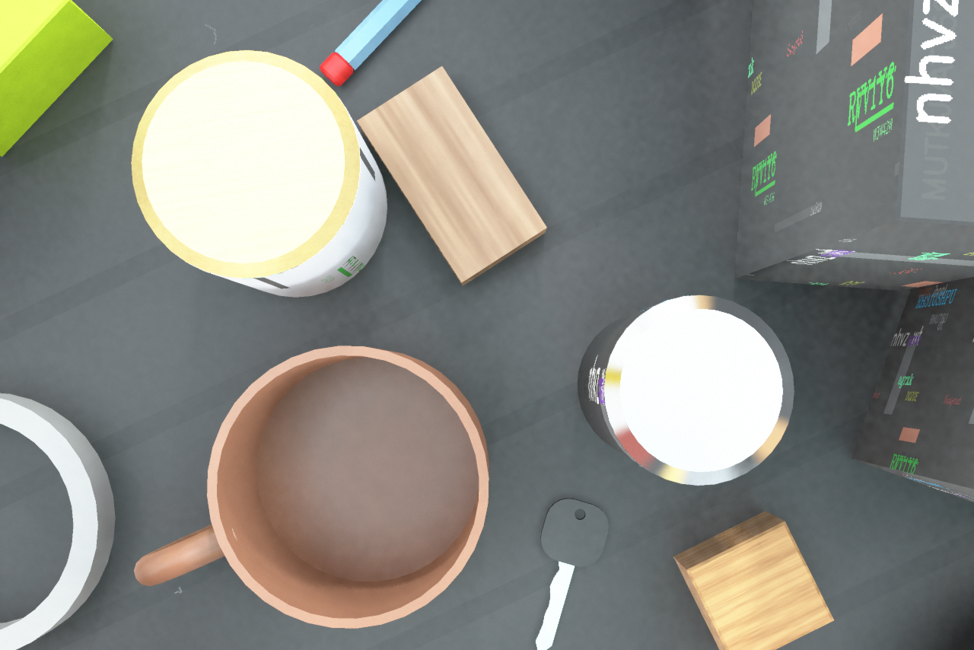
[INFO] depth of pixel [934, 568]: 54.2 cm
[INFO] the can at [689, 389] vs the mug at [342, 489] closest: the can
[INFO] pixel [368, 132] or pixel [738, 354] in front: pixel [738, 354]
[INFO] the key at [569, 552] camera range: 53.9 cm
